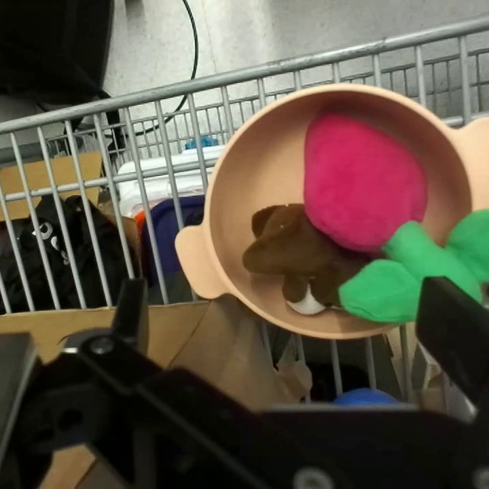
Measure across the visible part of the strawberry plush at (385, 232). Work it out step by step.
True size ≈ 8.2 cm
Edges: (304, 184), (480, 290)
Size in pixels = √((480 − 304)² + (290 − 184)²) = 205 px
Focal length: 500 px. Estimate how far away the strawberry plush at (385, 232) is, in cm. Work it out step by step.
Distance from the camera = focal length × true size / size in pixels = 500 × 8.2 / 205 = 20.0 cm
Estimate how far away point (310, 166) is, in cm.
22.6
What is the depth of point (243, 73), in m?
0.27
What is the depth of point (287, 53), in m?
0.91
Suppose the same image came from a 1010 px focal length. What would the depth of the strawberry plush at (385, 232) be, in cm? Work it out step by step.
Distance from the camera = focal length × true size / size in pixels = 1010 × 8.2 / 205 = 40.4 cm
